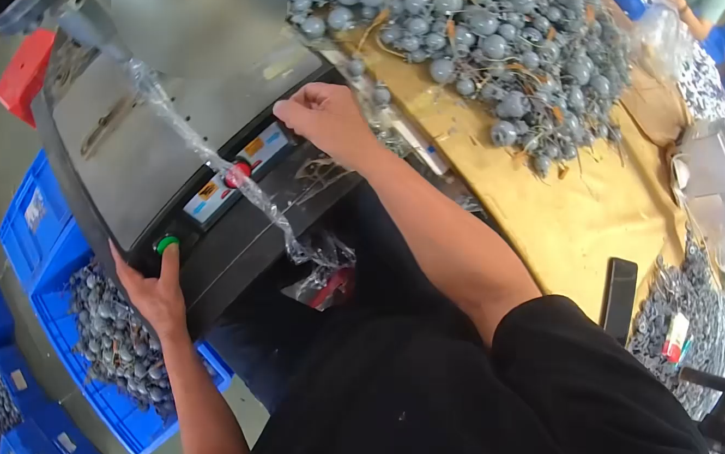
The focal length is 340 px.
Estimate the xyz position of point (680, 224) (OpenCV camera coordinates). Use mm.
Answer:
(665, -29, 469)

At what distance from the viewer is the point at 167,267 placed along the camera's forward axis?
0.391 m

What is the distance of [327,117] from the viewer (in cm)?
36.8

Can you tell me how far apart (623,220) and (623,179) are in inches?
2.97

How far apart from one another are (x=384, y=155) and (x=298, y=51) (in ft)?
0.651

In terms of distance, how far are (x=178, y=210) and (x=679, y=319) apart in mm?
847

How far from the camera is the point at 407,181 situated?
0.353 m

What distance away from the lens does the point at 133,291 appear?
0.385m

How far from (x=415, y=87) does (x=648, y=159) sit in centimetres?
48.0

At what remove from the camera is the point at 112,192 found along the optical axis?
1.210ft

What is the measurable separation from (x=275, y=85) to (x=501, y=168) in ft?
1.080

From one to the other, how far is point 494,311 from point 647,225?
0.411 meters

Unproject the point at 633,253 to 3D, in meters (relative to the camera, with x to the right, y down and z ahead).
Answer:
(0.473, 0.034, 0.446)

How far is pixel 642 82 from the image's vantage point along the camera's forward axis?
0.471m

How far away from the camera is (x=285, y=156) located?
47.2 centimetres

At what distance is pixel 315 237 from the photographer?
0.962 m

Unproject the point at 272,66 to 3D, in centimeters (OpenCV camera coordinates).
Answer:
(-12.2, -21.7, 40.3)

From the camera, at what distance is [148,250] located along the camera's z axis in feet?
1.299
